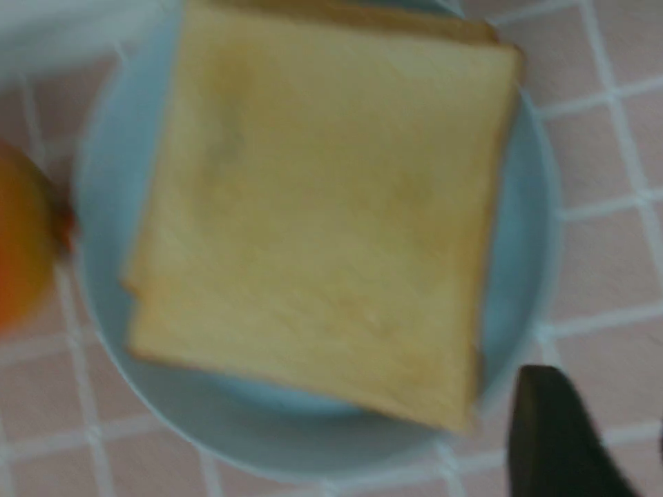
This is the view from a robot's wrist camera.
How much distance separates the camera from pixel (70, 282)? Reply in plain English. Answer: In this image, the depth of pixel (70, 282) is roughly 28.6 cm.
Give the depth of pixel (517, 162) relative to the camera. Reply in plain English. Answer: The image puts pixel (517, 162) at a depth of 23.2 cm.
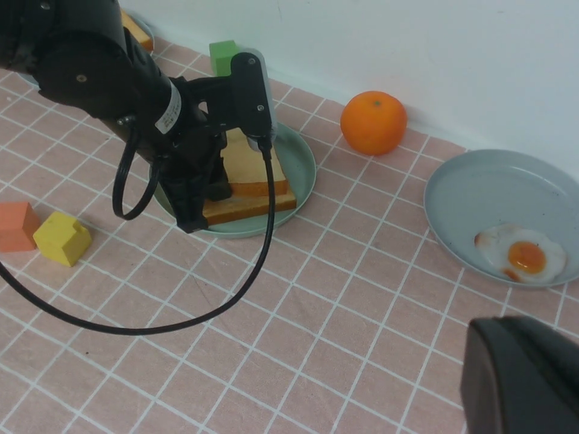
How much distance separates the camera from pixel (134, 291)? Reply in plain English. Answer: In this image, the depth of pixel (134, 291) is roughly 53.9 cm.
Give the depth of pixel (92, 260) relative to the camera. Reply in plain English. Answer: The image puts pixel (92, 260) at a depth of 56.2 cm.
